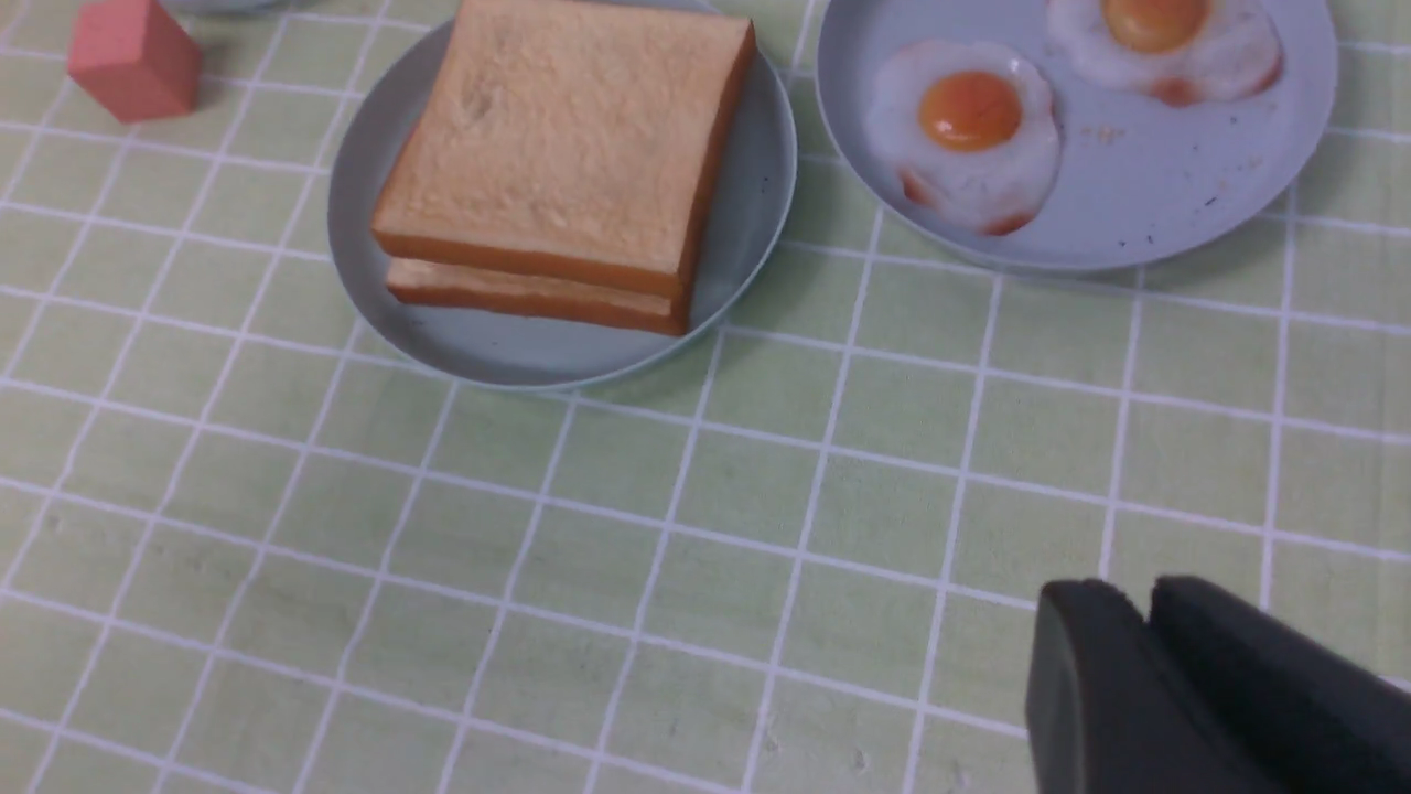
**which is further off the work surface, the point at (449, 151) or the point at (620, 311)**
point at (449, 151)

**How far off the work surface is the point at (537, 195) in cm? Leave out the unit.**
4.5

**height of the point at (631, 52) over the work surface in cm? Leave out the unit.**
4.2

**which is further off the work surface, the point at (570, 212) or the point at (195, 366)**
point at (570, 212)

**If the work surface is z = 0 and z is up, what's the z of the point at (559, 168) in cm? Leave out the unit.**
4.5

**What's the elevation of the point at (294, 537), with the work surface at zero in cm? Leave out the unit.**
0.0

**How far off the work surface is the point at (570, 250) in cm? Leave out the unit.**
4.7

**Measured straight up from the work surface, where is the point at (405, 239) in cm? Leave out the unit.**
4.5

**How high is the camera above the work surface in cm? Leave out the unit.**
33.1

